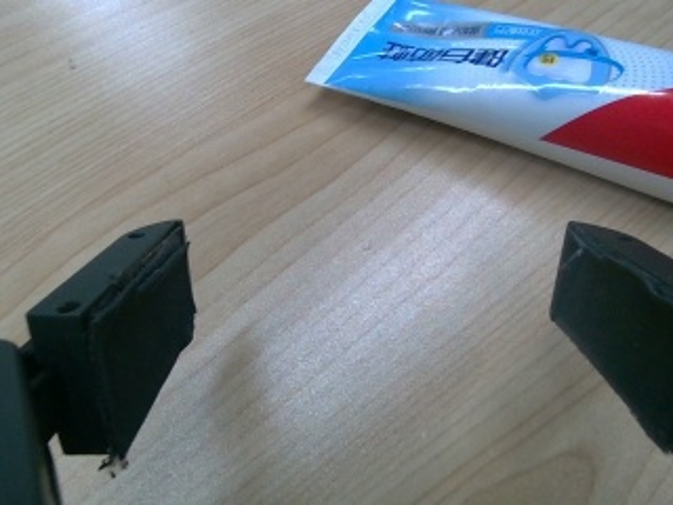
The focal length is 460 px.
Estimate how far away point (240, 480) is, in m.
0.109
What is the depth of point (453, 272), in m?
0.131
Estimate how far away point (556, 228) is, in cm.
13.6
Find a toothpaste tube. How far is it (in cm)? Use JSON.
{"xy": [667, 120], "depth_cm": 11.8}
